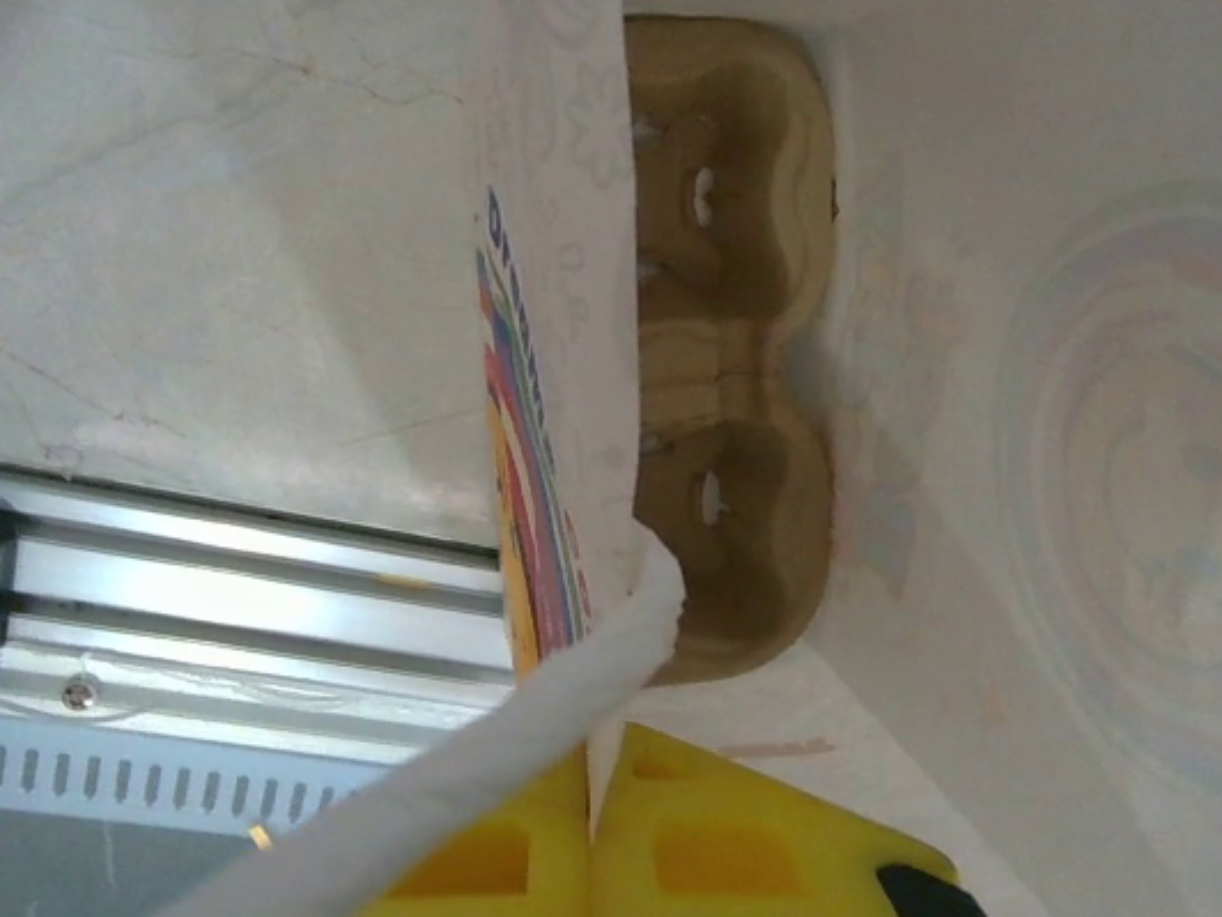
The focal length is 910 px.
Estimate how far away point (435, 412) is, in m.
0.326
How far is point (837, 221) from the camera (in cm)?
31.4
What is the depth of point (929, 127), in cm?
28.2
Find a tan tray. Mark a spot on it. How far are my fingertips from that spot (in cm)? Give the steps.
Where the fingertips would meet: pixel (589, 772), depth ≈ 9.3 cm
Tan tray: pixel (722, 405), depth ≈ 31.5 cm
Ahead = object depth - fingertip depth = 31.5 - 9.3 = 22.2 cm
Right of the fingertips ≈ 4.8 cm
Down from the fingertips ≈ -4.4 cm
Total distance = sqrt(ahead^2 + right^2 + down^2) = sqrt(22.2^2 + 4.8^2 + (-4.4)^2) = 23.1 cm
